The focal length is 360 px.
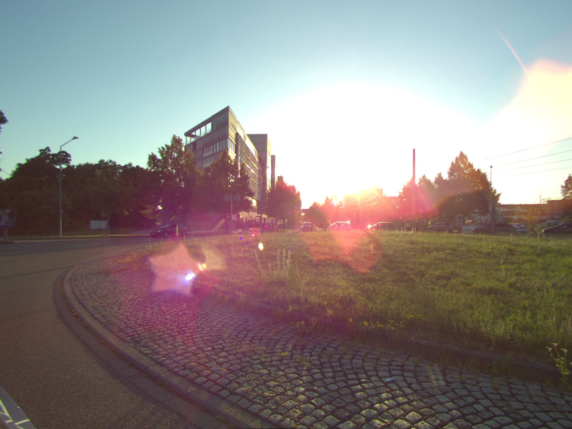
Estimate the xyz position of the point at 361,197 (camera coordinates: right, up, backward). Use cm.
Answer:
(1204, 272, -5751)

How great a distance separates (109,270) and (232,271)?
385 centimetres

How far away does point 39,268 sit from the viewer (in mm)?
11222

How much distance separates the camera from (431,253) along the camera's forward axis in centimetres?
1179

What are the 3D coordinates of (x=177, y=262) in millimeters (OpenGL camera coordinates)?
(-3113, -1356, -10178)

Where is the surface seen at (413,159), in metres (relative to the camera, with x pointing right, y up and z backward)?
(13.04, 5.49, -36.91)

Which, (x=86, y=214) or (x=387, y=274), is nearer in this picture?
(x=387, y=274)

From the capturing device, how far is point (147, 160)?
163ft

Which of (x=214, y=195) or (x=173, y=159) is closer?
(x=173, y=159)

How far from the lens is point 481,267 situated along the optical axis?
8.57 m

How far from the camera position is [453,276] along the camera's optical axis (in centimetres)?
722

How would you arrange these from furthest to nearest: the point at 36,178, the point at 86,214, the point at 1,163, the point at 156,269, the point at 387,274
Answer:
the point at 86,214 → the point at 36,178 → the point at 1,163 → the point at 156,269 → the point at 387,274

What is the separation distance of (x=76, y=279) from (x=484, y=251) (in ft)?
39.0

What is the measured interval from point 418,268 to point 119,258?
10.6 meters

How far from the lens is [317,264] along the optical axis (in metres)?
9.50

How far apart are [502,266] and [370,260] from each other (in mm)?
3267

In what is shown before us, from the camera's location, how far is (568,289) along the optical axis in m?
5.85

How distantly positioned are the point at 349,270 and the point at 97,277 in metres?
6.12

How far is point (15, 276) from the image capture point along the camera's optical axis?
376 inches

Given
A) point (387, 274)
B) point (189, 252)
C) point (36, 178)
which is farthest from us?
point (36, 178)

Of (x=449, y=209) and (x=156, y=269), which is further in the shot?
(x=449, y=209)

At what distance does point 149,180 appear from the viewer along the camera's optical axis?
4587 centimetres

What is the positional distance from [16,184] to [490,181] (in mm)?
74621
